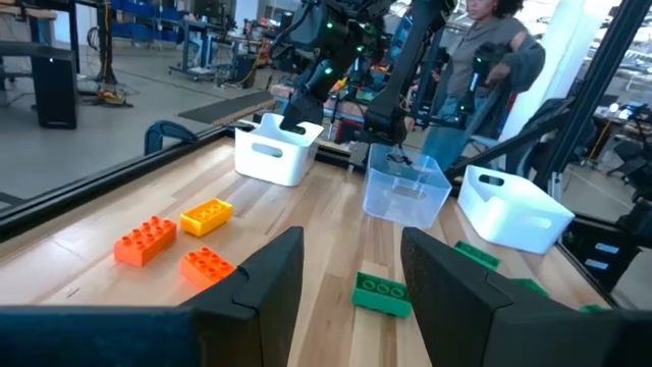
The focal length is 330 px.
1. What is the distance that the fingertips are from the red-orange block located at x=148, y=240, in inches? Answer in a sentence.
The gap between the jaw tips and the red-orange block located at x=148, y=240 is about 12.5 inches.
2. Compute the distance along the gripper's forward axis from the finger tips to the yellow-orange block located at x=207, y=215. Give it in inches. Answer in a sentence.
The gripper's remaining advance to be level with the yellow-orange block located at x=207, y=215 is 11.2 inches.
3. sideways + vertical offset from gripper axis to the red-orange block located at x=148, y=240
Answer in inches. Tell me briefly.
It's 8.0 inches left and 4.7 inches down.
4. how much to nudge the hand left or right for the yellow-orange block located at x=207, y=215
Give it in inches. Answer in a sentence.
The side-to-side move that centers the gripper on the yellow-orange block located at x=207, y=215 is 6.5 inches left.
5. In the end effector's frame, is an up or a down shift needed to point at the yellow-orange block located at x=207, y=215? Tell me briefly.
Move down.
